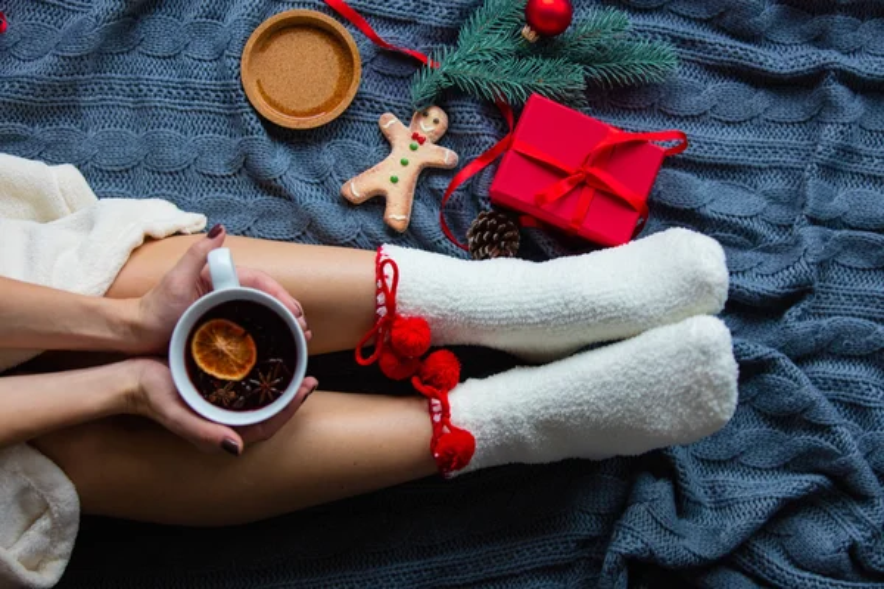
Q: What's the z-distance of the white ceramic mug from the camera? Roughly is fine.
A: about 1.0 m
Q: Camera-to-fluffy white sock at (x=563, y=293) range? Roughly is fine.
A: about 1.1 m
Q: What's the distance from my viewpoint to the cork coaster? Roughly is fine.
A: about 1.2 m
Q: Can you tell how far the gingerbread man cookie is from the camera? Roughly is fine.
A: about 1.2 m
Q: How far apart are the fluffy white sock at (x=563, y=293) and the gingerbread man cookie at (x=402, y=164) in real space, point to point? Roughly is fine.
A: about 0.2 m
Q: How far is the white ceramic mug at (x=205, y=305) located from pixel (x=672, y=106)? Roughly is fine.
A: about 0.5 m
Q: Using depth, how far is the cork coaster at (x=301, y=69) from the red ribbon bow on gift at (x=597, y=173)? Roughly is fine.
A: about 0.3 m
